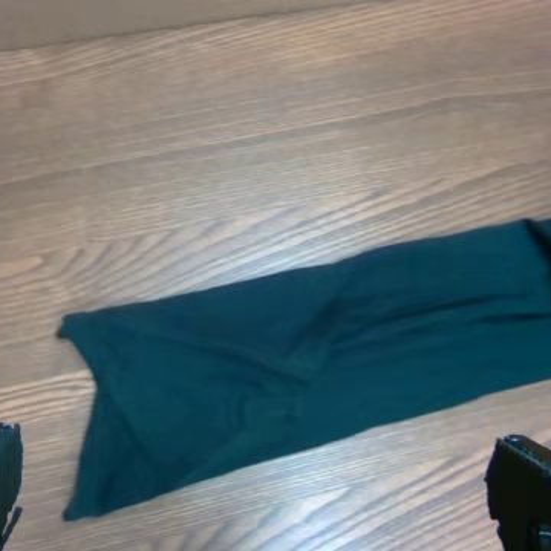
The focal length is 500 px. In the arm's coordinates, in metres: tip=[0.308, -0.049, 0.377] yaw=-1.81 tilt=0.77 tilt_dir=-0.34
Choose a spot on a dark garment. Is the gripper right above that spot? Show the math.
Dark garment: at (254, 368)
Spot straight below the gripper: (214, 438)
Error right in the picture ≈ 0.036 m
Error up in the picture ≈ 0.064 m
Picture right, in the arm's axes = (cos(yaw), sin(yaw)) = (cos(-1.81), sin(-1.81)) = (-0.237, -0.972)
Picture up, in the arm's axes = (-sin(yaw), cos(yaw)) = (0.972, -0.237)
Move = error right × picture right + error up × picture up = 0.036 × (-0.237, -0.972) + 0.064 × (0.972, -0.237) = (0.054, -0.050) m
Goal = tip + move = (0.308, -0.049) + (0.054, -0.050) = (0.362, -0.099) m
Distance to move = √(0.054² + (-0.050)²) = 0.074 m
Lined up (within 0.02 m)? 0.074 ≥ 0.02, so no
